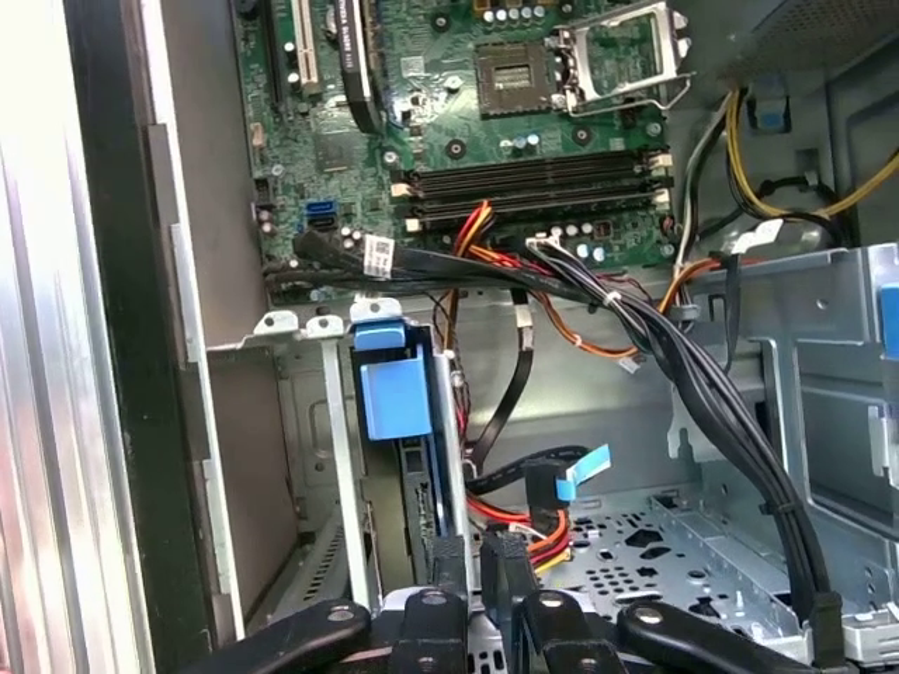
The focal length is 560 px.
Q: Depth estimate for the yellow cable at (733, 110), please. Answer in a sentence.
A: I'd estimate 31.2 cm.
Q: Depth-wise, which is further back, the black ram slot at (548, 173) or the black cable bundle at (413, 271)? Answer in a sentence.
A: The more distant is the black ram slot.
